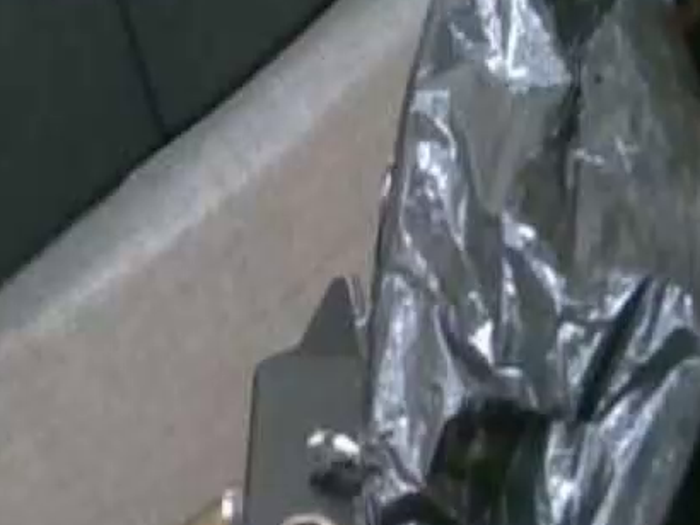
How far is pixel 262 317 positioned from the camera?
40.5cm

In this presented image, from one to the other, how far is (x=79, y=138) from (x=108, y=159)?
0.050 ft

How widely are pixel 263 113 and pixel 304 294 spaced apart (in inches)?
2.99

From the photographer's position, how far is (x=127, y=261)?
35.8 centimetres

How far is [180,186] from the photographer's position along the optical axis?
0.368 metres

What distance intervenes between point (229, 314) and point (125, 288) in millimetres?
54

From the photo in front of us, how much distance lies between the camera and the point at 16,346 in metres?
0.345

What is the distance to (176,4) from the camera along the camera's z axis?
36.5 cm

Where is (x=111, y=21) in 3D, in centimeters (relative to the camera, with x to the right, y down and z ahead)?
(-10.1, -7.6, 34.9)

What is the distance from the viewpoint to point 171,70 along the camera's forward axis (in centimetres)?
37.2

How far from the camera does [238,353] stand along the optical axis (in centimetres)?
40.4

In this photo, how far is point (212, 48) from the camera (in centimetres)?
38.0

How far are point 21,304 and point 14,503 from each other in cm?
7.8

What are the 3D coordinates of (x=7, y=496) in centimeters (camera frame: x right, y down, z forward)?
(-16.1, 8.2, 37.1)

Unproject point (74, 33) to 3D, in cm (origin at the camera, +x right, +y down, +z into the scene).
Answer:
(-11.4, -7.1, 34.0)

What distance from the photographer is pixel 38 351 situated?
1.151 feet
